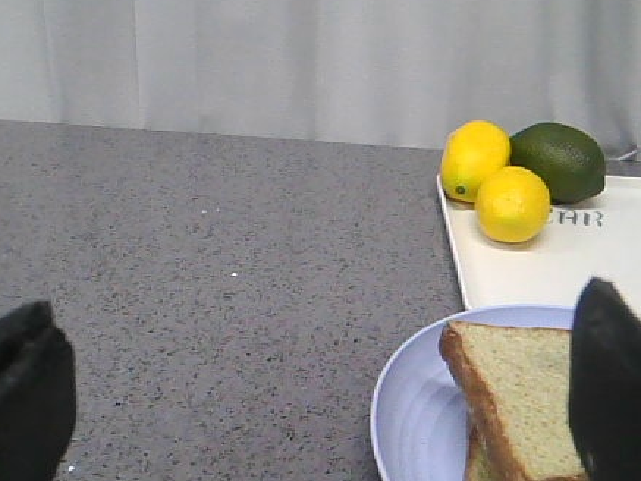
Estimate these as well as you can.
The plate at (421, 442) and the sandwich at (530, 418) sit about 7.4 cm from each other.
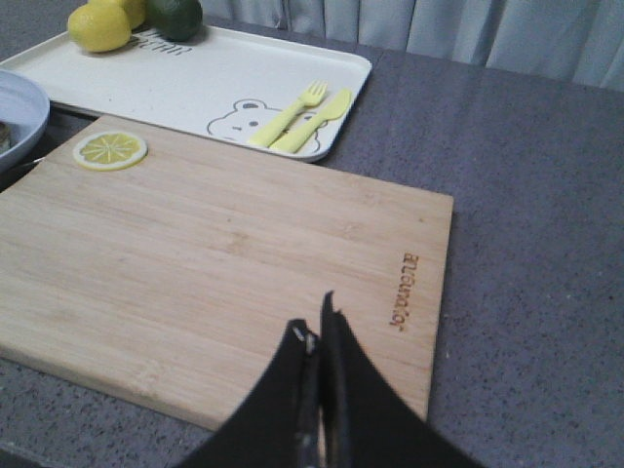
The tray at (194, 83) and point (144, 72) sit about 6.2 cm from each other.
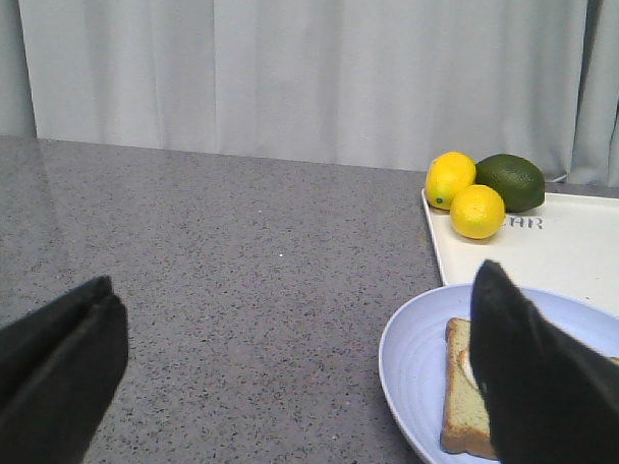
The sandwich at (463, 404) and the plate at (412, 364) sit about 5.9 cm from each other.
